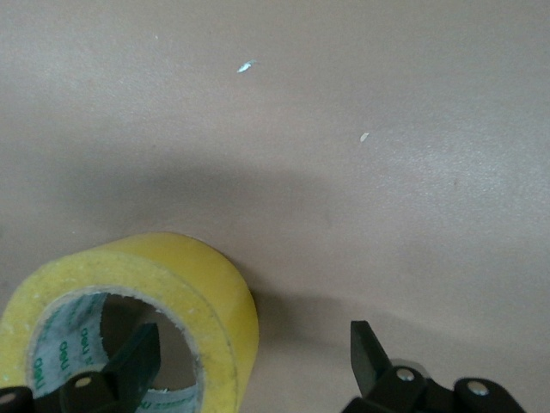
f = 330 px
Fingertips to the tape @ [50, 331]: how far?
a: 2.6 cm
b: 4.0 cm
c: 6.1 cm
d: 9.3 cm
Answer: d
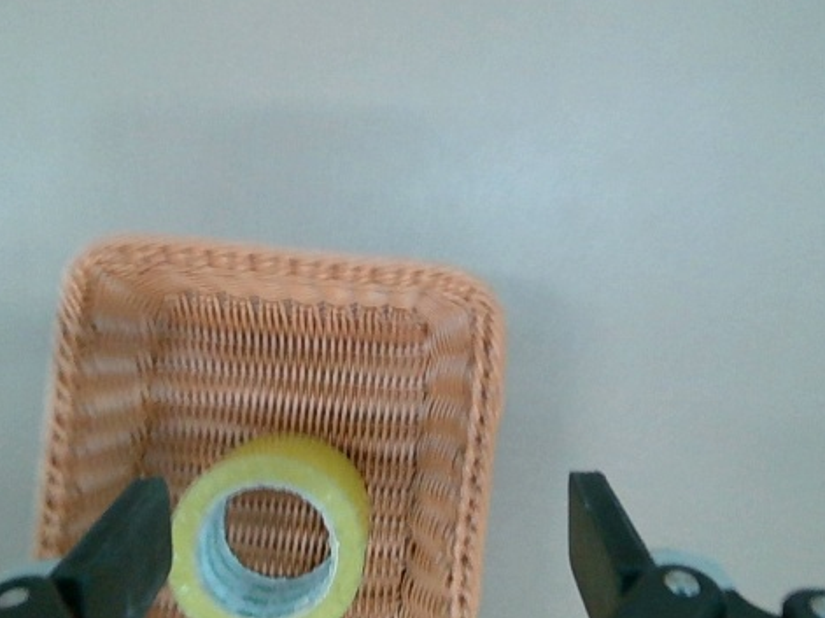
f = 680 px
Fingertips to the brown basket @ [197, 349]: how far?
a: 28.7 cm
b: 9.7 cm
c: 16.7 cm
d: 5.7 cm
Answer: a
